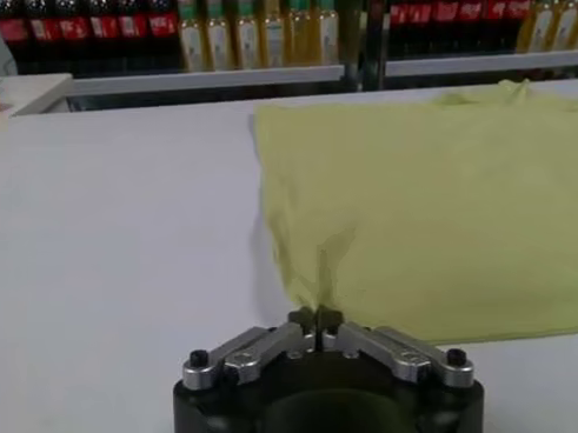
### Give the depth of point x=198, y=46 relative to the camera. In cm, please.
100

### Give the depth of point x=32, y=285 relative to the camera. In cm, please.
26

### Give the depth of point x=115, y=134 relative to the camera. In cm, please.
49

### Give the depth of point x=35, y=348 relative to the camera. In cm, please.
22

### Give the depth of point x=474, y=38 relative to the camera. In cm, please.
110

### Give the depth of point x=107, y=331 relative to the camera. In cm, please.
23

